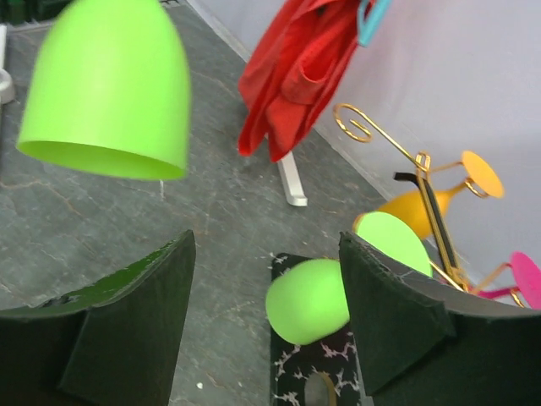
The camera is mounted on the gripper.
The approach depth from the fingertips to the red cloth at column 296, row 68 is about 0.290 m.
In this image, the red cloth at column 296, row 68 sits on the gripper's right.
